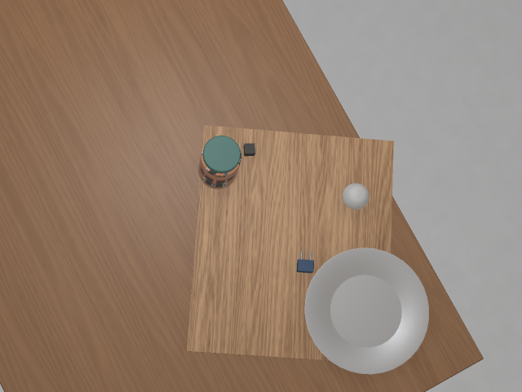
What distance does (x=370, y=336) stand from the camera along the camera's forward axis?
2248 mm

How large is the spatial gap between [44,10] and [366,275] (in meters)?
0.907

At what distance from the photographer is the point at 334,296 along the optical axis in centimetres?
226.0

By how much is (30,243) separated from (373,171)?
29.46 inches

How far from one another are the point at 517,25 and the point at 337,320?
1505mm

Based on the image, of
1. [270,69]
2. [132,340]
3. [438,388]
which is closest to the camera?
[132,340]

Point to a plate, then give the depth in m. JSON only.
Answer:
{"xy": [366, 310], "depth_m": 2.259}

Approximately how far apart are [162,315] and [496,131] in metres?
1.463

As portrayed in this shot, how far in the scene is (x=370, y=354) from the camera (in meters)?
2.235

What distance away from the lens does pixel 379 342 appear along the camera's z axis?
7.372 feet

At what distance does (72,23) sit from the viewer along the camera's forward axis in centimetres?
234.4

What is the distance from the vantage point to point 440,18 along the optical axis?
3333 mm

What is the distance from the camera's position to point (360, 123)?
3229mm

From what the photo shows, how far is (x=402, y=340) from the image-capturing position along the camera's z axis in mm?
2247

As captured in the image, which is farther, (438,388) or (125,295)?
(438,388)

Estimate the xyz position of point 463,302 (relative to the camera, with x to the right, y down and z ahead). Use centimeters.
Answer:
(59.4, 31.2, 313.7)

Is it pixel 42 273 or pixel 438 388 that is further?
pixel 438 388

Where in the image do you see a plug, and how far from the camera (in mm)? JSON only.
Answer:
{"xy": [305, 265], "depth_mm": 2253}

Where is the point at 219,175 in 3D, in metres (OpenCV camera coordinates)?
(-0.083, -0.042, 2.169)
